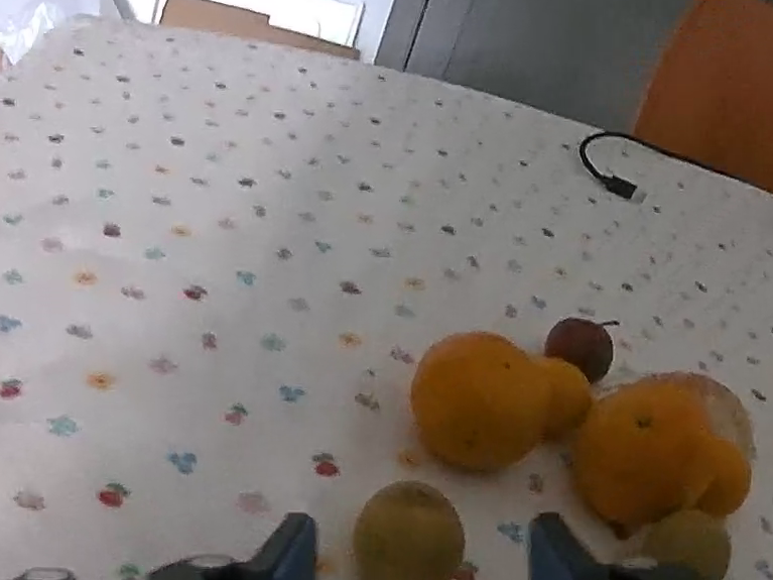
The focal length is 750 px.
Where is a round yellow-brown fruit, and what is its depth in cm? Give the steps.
Position in the image: (483, 394)
Opposite edges: (467, 470), (491, 333)
Size in the image = sqrt((491 - 467)^2 + (470 - 333)^2) = 139 px
True size ≈ 3.9 cm
Distance = focal length * true size / size in the image = 750 * 3.9 / 139 = 21.0 cm
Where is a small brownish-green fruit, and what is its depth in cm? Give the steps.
Position in the image: (410, 532)
Opposite edges: (353, 543), (464, 543)
Size in the image = 464 - 353 = 111 px
True size ≈ 2.5 cm
Distance = focal length * true size / size in the image = 750 * 2.5 / 111 = 16.9 cm
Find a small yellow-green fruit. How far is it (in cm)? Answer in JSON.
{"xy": [695, 541], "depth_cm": 18.9}
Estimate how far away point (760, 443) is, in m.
0.28
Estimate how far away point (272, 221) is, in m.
0.29
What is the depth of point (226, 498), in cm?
18.0
